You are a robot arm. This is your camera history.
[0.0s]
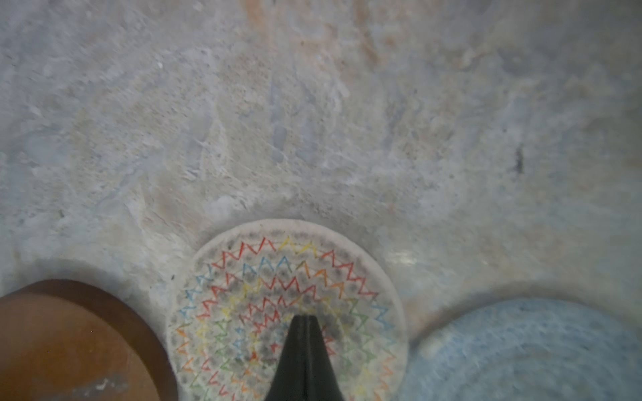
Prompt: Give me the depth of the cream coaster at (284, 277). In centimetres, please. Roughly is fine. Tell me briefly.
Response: 10 cm, roughly.

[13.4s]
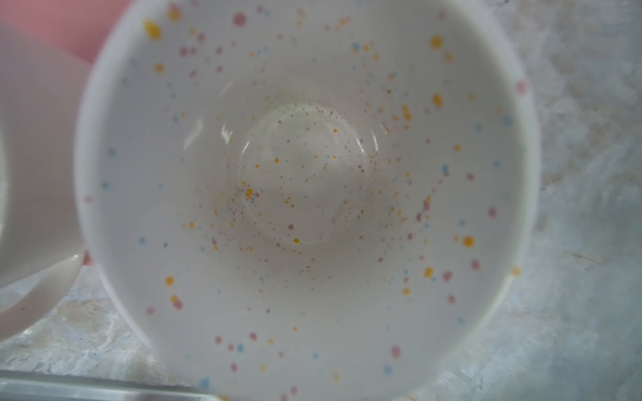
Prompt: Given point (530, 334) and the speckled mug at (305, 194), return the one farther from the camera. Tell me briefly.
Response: I think point (530, 334).

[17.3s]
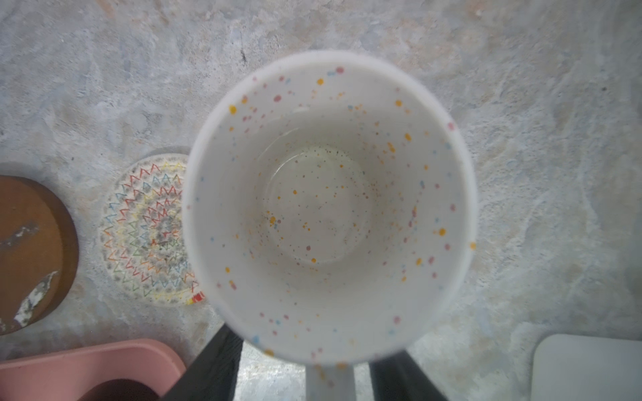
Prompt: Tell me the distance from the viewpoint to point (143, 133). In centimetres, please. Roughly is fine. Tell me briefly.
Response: It's about 17 cm away.

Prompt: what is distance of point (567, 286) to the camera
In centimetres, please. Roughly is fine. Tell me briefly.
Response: 17 cm from the camera.

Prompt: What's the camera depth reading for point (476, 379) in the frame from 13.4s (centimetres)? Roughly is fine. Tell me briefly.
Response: Approximately 17 cm.

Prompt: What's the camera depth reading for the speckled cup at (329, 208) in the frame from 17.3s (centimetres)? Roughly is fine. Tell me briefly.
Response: It's about 16 cm away.

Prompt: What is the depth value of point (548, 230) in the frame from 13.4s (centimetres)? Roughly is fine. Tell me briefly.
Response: Approximately 15 cm.

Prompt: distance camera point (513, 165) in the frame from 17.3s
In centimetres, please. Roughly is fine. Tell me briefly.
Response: Roughly 17 cm from the viewpoint.

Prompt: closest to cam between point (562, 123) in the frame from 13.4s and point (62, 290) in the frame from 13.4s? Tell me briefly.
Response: It looks like point (62, 290) in the frame from 13.4s is nearer.

